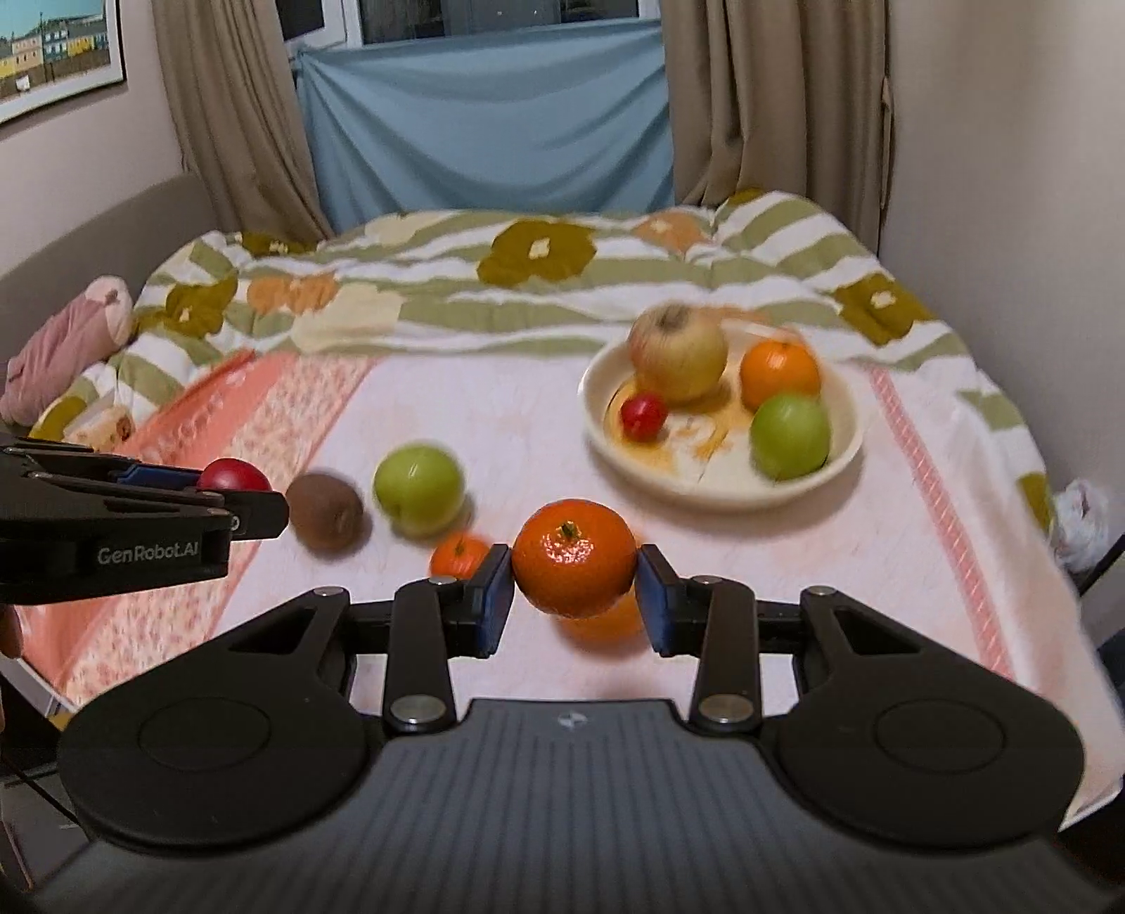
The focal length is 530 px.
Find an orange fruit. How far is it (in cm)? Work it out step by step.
Position in the image: (576, 550)
Edges: (562, 616), (584, 500)
Size in pixels = √((584 − 562)² + (616 − 500)²) = 118 px
True size ≈ 3.1 cm
Depth = focal length × true size / size in pixels = 530 × 3.1 / 118 = 13.9 cm
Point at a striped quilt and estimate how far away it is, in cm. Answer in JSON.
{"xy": [490, 283], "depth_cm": 100.1}
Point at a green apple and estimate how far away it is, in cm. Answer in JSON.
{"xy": [791, 433], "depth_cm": 29.1}
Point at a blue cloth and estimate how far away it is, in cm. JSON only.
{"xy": [548, 119], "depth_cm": 135.6}
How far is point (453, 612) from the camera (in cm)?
9.7
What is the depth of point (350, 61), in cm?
121.4
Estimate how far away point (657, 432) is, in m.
0.357
